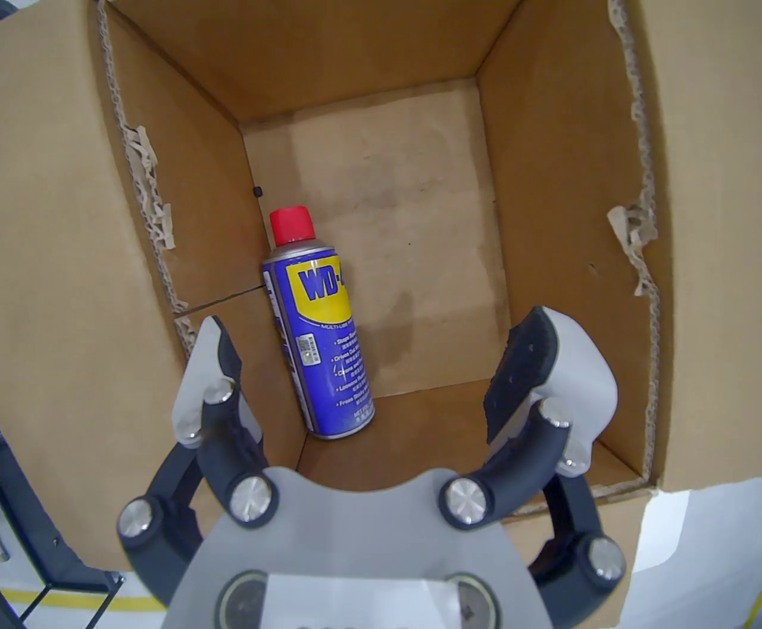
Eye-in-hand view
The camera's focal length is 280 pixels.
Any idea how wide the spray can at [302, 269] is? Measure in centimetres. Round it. 6 centimetres
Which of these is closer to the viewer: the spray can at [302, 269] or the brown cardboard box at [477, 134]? The spray can
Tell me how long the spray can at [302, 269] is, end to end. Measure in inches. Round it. 8 inches
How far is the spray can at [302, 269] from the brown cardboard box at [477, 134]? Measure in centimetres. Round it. 20 centimetres
